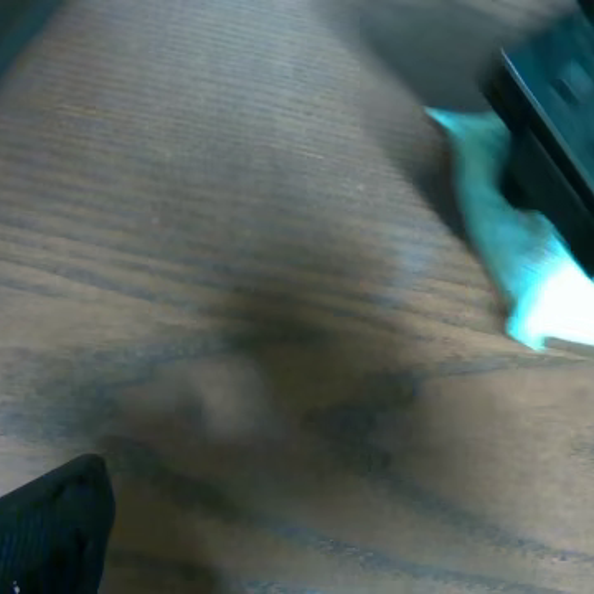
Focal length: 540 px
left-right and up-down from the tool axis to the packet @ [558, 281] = Right by 8.4 centimetres, then down by 2.2 centimetres
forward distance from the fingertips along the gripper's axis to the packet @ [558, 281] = 13.8 centimetres
